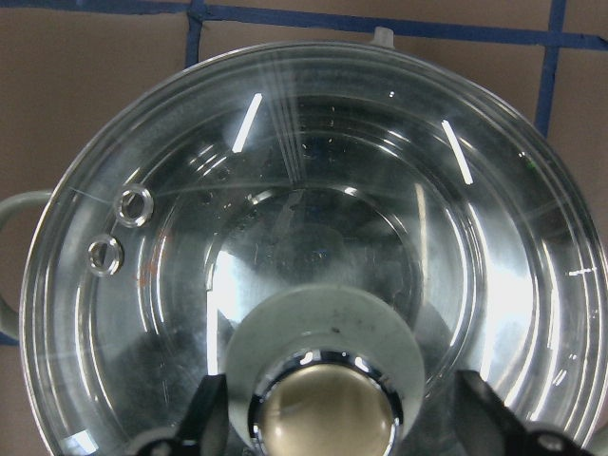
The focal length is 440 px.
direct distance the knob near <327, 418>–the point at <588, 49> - 303 mm.
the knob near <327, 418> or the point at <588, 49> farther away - The point at <588, 49>.
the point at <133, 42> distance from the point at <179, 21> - 34 mm.
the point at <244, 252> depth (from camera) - 262 mm.
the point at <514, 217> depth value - 194 mm.
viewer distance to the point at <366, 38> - 294 mm.
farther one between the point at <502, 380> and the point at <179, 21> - The point at <179, 21>.
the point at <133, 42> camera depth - 294 mm.
